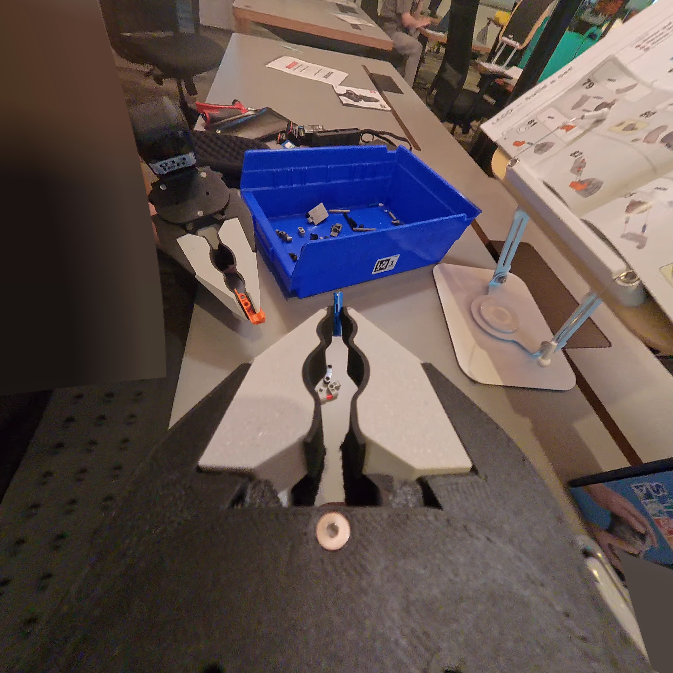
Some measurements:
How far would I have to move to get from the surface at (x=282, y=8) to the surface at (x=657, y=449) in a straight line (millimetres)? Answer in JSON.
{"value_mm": 2193}
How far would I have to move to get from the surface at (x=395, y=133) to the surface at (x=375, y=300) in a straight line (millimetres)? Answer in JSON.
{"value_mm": 722}
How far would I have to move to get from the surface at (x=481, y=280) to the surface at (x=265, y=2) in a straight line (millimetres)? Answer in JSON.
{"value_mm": 1993}
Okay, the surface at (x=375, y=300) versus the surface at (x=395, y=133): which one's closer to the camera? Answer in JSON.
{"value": "surface at (x=375, y=300)"}
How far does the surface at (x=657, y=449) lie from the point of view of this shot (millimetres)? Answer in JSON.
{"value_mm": 342}
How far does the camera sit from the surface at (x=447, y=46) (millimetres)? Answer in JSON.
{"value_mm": 2112}
